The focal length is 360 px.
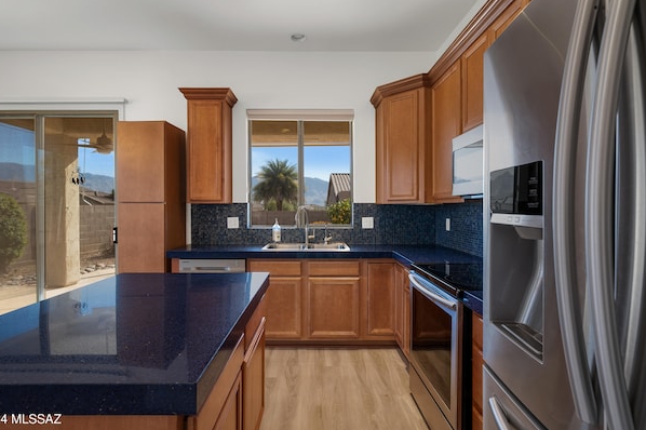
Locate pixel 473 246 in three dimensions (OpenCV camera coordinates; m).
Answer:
(1.17, 0.25, 2.84)

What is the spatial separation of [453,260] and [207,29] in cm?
281

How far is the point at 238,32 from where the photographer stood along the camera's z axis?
3.22 m

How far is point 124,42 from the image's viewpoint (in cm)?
340

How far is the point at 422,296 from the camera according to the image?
84.5 inches

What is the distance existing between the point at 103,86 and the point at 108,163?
0.77 m

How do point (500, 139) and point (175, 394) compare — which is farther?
point (500, 139)

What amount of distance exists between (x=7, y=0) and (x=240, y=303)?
318 cm

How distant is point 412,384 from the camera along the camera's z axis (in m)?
2.41

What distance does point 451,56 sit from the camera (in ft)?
8.43

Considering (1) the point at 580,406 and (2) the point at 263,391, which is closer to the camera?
(1) the point at 580,406

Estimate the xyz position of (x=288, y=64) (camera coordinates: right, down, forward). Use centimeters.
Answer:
(-34, -152, 362)

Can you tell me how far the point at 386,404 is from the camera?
235 cm

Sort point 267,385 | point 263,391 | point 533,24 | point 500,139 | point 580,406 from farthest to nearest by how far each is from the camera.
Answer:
point 267,385
point 263,391
point 500,139
point 533,24
point 580,406

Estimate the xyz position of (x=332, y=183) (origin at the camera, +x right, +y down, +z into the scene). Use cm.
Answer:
(9, -34, 382)

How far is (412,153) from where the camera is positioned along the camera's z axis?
3159 mm

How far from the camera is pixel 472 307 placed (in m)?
1.57

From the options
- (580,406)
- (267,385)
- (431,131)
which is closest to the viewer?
(580,406)

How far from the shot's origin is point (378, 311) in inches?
125

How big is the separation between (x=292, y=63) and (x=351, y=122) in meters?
0.84

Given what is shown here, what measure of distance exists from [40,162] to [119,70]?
4.05 feet

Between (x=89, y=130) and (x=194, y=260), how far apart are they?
1.88 meters

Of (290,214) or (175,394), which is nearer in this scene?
(175,394)
